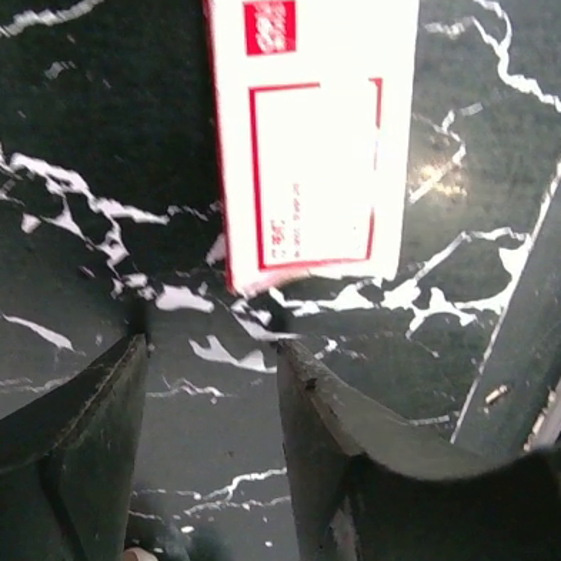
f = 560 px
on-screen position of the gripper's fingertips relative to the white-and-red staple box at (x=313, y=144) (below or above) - Below.
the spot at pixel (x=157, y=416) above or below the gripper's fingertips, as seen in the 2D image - Below.
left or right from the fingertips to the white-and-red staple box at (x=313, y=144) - Right.
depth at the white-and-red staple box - 11.5 centimetres.
